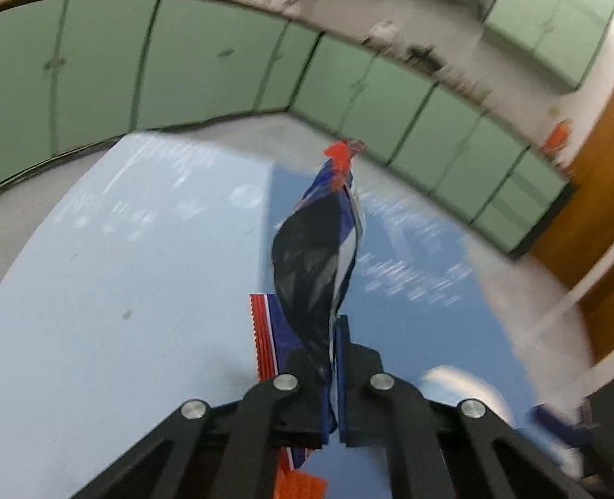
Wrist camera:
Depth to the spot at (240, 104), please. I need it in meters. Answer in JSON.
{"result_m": 1.685}
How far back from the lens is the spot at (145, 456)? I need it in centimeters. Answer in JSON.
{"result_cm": 4.8}
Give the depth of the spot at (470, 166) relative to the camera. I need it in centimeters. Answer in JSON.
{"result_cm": 167.3}
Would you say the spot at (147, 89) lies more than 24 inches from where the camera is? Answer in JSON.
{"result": true}
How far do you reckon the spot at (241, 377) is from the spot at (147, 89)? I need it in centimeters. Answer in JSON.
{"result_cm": 141.0}
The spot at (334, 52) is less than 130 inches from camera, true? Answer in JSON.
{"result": true}
